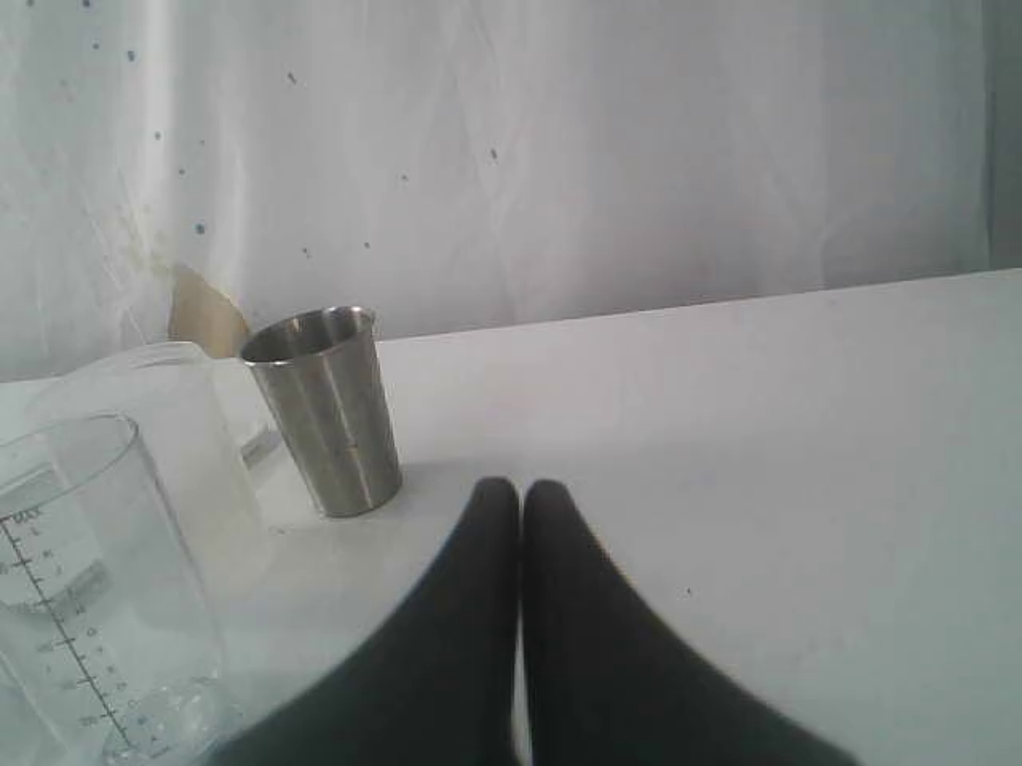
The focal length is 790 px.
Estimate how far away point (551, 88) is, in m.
0.73
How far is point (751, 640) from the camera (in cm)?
35.8
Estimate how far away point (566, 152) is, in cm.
75.5
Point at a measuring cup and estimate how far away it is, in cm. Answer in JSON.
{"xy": [112, 650], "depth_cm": 31.9}
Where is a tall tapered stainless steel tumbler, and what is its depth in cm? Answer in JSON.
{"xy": [313, 366], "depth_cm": 46.2}
